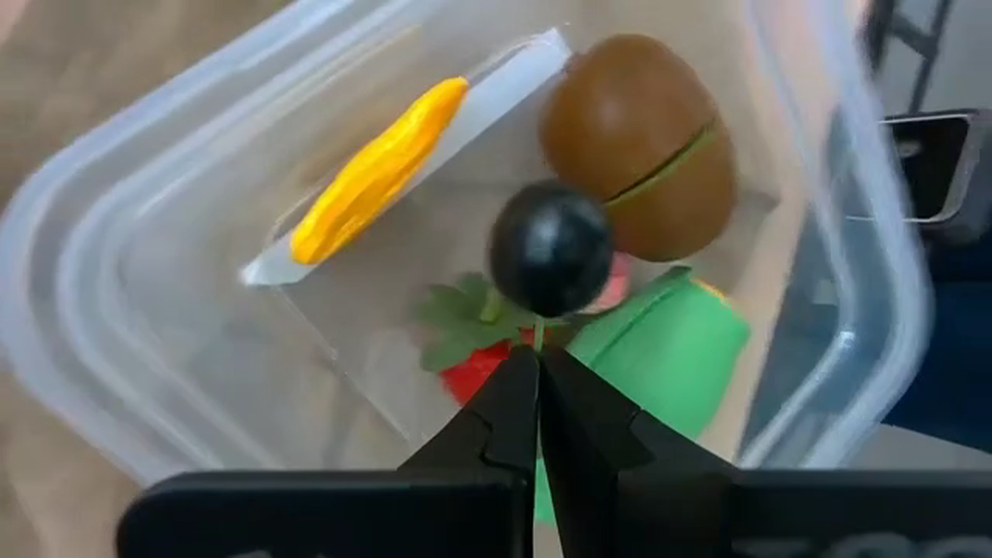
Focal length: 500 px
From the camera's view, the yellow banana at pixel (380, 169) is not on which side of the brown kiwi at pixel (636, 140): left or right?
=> right
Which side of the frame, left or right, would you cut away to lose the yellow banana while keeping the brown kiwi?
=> left
